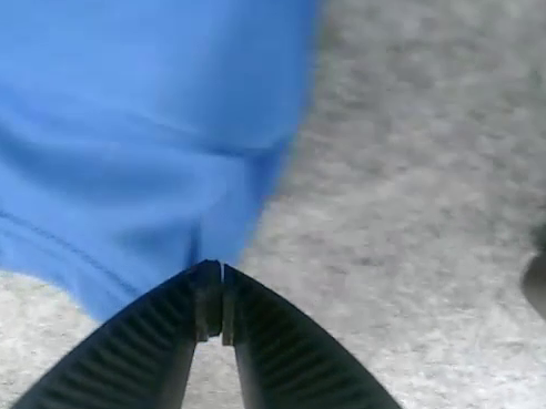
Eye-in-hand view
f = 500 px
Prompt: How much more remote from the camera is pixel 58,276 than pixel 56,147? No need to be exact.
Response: 1 inch

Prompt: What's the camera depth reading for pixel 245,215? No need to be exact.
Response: 5 inches

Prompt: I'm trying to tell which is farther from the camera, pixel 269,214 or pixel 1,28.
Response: pixel 269,214

